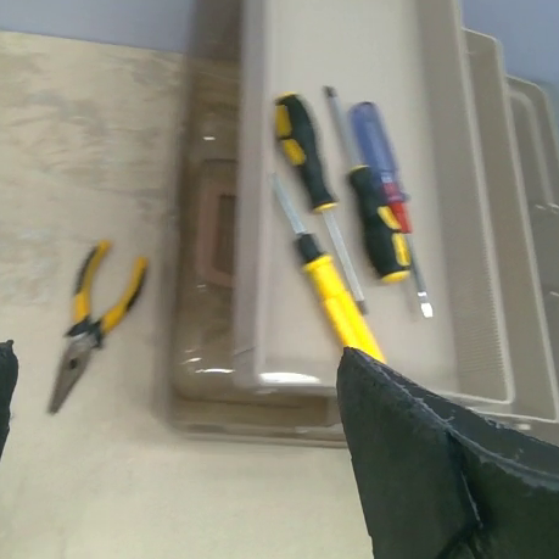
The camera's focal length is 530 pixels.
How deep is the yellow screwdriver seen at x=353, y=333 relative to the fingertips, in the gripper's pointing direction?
107 mm.
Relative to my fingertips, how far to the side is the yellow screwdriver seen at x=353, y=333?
Right by 101 mm.
